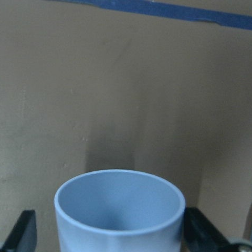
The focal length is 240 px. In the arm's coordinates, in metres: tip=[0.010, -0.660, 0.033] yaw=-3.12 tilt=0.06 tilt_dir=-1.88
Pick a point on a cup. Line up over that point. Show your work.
Cup: pixel (119, 210)
Where the gripper would land: (108, 214)
Gap right in the image ≈ 0.010 m
Gap up in the image ≈ -0.005 m
Image right, in the arm's axes = (cos(yaw), sin(yaw)) = (cos(-3.12), sin(-3.12)) = (-1.000, -0.022)
Image up, in the arm's axes = (-sin(yaw), cos(yaw)) = (0.022, -1.000)
Move = gap right · image right + gap up · image up = 0.010 · (-1.000, -0.022) + (-0.005) · (0.022, -1.000) = (-0.010, 0.005) m
Goal = tip + move = (0.010, -0.660) + (-0.010, 0.005) = (0.000, -0.655) m
Distance to move = √((-0.010)² + 0.005²) = 0.011 m
Lined up already (within 0.02 m)? 0.011 < 0.02, so yes
